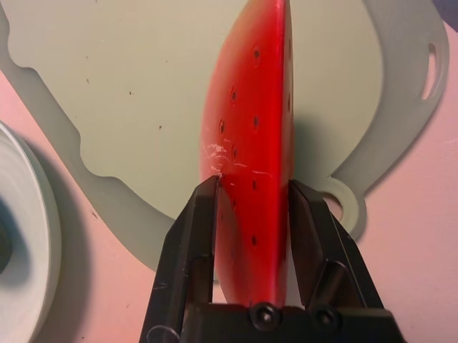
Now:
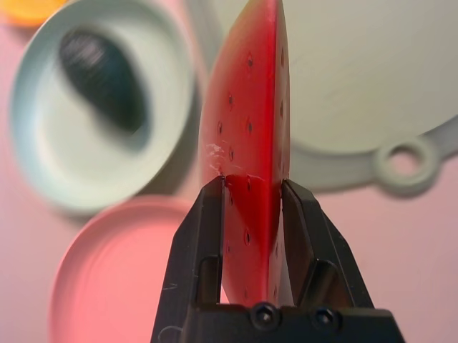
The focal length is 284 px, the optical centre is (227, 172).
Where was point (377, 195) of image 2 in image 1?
hidden
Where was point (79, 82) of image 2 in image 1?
out of view
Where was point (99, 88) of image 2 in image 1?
out of view
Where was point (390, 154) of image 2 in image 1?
hidden
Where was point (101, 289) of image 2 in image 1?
out of view
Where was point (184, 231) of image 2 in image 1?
on the gripper
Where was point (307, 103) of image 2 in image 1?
[191, 169]
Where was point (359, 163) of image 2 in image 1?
hidden
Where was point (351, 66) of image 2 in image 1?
hidden
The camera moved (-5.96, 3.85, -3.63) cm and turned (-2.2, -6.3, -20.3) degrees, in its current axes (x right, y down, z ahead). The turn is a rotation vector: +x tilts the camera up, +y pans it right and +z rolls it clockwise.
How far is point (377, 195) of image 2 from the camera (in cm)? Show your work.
Same point in image 1: hidden, so can't triangulate
Estimated depth ≈ 18.9 cm
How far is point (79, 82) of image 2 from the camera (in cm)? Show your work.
Same point in image 1: out of view, so can't triangulate
Estimated depth ≈ 22.0 cm
